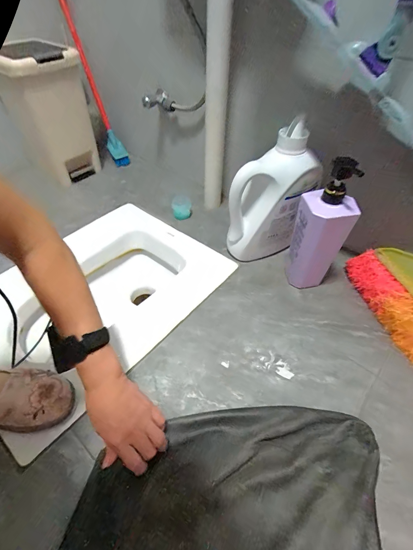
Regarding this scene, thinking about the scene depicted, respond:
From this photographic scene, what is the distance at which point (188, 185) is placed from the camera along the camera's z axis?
0.975m

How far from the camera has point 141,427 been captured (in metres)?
0.379

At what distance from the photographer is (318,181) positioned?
1.823 feet

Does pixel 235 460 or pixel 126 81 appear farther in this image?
pixel 126 81

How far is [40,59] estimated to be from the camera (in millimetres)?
692

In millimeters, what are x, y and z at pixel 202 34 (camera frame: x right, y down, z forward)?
(-13, -576, 663)

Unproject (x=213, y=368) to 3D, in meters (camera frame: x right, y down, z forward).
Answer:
(0.009, 0.174, 0.515)

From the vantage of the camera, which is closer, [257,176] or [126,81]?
[257,176]

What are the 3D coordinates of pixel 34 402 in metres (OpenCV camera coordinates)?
(-0.270, 0.198, 0.416)

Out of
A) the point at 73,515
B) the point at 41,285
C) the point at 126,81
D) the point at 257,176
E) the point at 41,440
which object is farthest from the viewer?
the point at 126,81

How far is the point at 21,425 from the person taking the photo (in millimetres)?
401

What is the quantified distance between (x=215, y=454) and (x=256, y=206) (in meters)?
0.472

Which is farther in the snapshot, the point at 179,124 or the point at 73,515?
the point at 179,124

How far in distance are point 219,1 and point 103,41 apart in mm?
444

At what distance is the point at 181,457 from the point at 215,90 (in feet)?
2.767

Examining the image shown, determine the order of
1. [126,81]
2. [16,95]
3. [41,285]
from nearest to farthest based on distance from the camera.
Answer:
[41,285], [16,95], [126,81]

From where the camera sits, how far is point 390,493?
1.325 feet

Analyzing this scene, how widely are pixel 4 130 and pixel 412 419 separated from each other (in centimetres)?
112.2

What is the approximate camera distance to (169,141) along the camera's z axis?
0.939 metres

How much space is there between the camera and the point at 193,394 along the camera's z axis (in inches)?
19.00

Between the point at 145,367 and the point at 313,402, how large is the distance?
29.8 cm

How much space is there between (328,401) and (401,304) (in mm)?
224

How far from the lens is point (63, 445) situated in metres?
0.427
